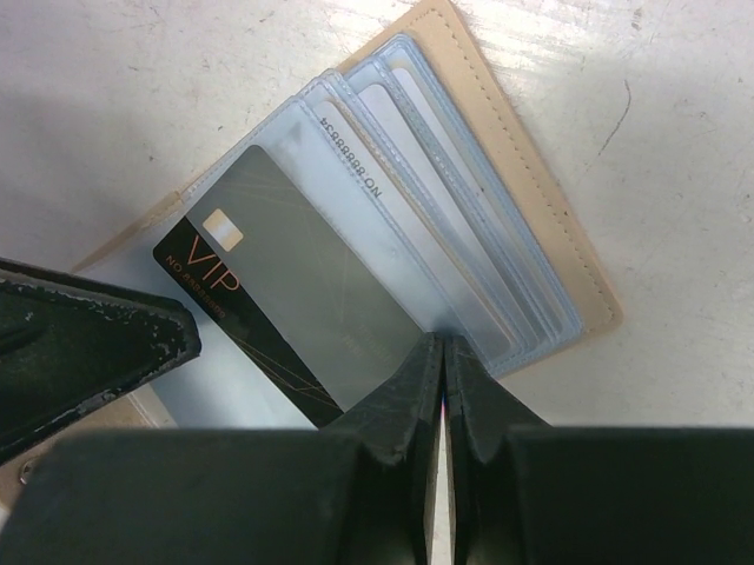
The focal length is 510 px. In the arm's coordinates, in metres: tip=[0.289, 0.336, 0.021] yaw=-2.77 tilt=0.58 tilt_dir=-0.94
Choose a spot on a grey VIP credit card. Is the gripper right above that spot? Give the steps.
Grey VIP credit card: at (252, 252)
Where the gripper would land: (449, 325)
Gap right in the image: about -0.058 m
Gap up in the image: about 0.025 m
Image right, in the arm's axes = (cos(yaw), sin(yaw)) = (cos(-2.77), sin(-2.77)) = (-0.932, -0.363)
Image up, in the arm's axes = (-sin(yaw), cos(yaw)) = (0.363, -0.932)
Move = gap right * image right + gap up * image up = -0.058 * (-0.932, -0.363) + 0.025 * (0.363, -0.932) = (0.063, -0.002) m
Target = tip + move = (0.289, 0.336) + (0.063, -0.002) = (0.352, 0.334) m
Distance to move = sqrt(0.063^2 + (-0.002)^2) = 0.063 m
Lined up (within 0.02 m)? 0.063 >= 0.02, so no
